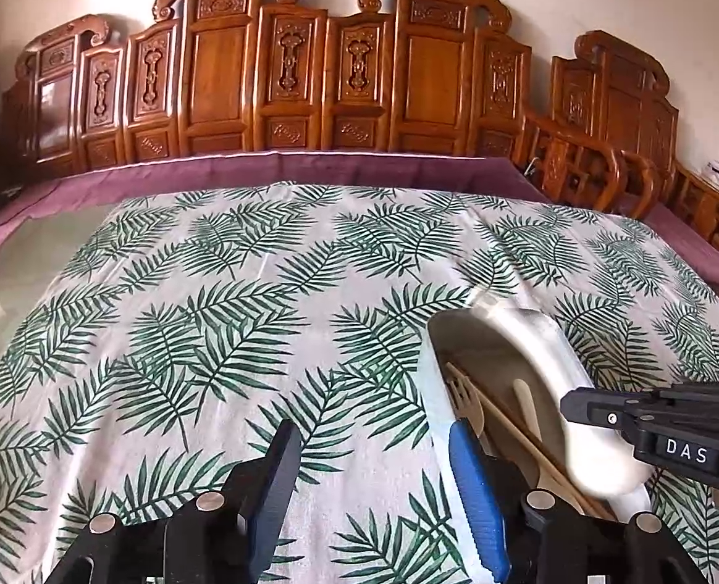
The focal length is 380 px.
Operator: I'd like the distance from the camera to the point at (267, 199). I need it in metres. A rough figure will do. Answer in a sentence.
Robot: From the lens, the point at (267, 199) is about 0.57 metres away.
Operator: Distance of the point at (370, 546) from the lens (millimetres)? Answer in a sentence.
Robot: The point at (370, 546) sits 195 millimetres from the camera.
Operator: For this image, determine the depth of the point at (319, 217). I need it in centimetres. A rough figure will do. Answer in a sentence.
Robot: From where the picture was taken, the point at (319, 217) is about 53 centimetres away.
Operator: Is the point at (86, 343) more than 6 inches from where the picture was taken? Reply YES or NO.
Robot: YES
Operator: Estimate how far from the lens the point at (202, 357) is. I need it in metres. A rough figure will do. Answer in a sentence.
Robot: The camera is separated from the point at (202, 357) by 0.31 metres.
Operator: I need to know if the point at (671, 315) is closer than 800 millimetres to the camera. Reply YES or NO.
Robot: YES
